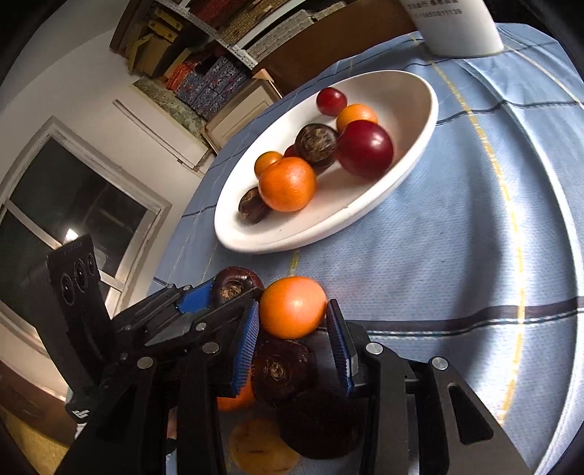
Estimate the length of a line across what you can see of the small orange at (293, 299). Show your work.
Real size ≈ 3.4 cm
Edges: (293, 276), (293, 339)
Size in the image = 339 - 276 = 63 px
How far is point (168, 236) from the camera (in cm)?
121.1
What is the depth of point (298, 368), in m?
0.107
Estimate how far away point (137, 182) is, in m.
1.080
